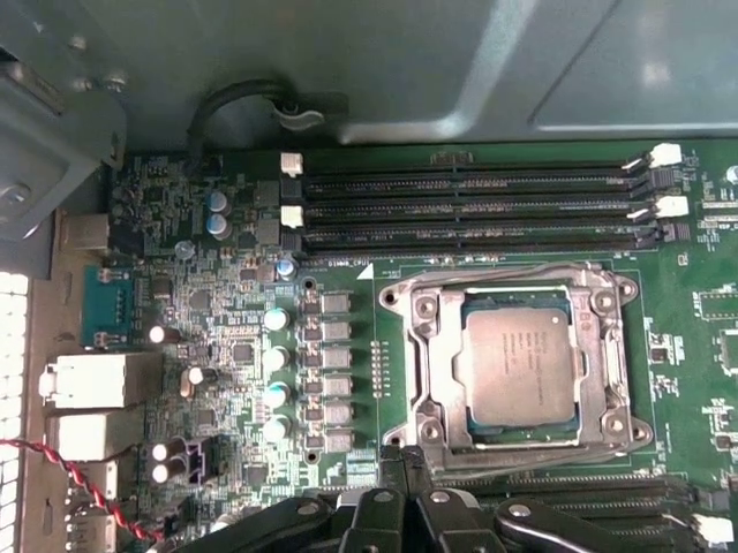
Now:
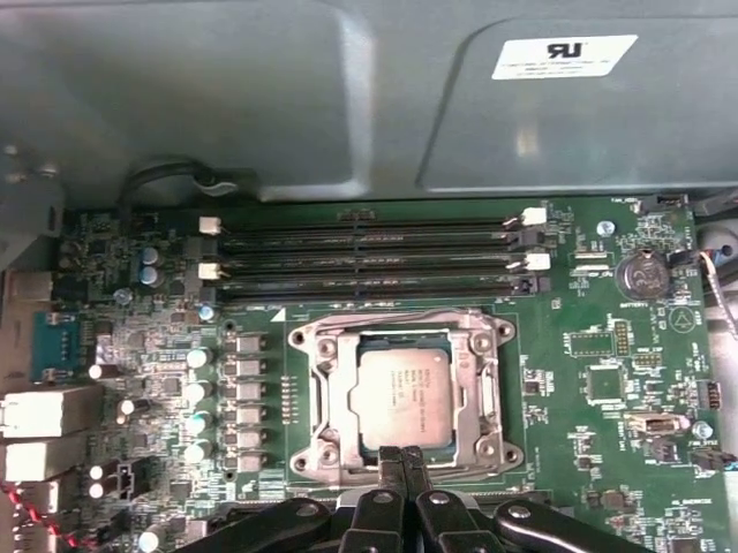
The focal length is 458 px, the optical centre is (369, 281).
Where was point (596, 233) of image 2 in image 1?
[726, 179]
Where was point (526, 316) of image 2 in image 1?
[649, 273]
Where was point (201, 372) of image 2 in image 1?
[278, 337]
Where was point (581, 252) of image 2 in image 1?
[709, 202]
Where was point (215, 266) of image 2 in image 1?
[299, 210]
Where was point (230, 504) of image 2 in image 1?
[313, 490]
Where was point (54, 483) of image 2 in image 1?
[112, 464]
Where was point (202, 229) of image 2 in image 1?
[283, 167]
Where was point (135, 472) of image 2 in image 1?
[205, 453]
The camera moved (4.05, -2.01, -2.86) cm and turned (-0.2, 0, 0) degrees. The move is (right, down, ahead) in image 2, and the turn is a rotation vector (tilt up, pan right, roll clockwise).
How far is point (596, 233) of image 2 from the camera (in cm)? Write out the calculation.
Same point in image 1: (726, 179)
Lens distortion: small
Without the rotation = (726, 179) rotated by (0.2, 0, 0) degrees = (726, 177)
Parallax in x = 726 − 596 = 130 px
Pixels from centre = 726 − 369 = 357 px
Depth = (focal length × move right − pixels from centre × move ahead) / parallax = (458 × 4.05 − 357 × (-2.86)) / 130 = (1854.9 − (-1021.02)) / 130 = 2875.92 / 130 = 22.1 cm
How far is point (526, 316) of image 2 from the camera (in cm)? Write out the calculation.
Same point in image 1: (649, 273)
Lens distortion: small
Without the rotation = (649, 273) rotated by (0.2, 0, 0) degrees = (649, 271)
Parallax in x = 649 − 526 = 123 px
Pixels from centre = 649 − 369 = 280 px
Depth = (focal length × move right − pixels from centre × move ahead) / parallax = (458 × 4.05 − 280 × (-2.86)) / 123 = (1854.9 − (-800.8)) / 123 = 2655.7 / 123 = 21.6 cm
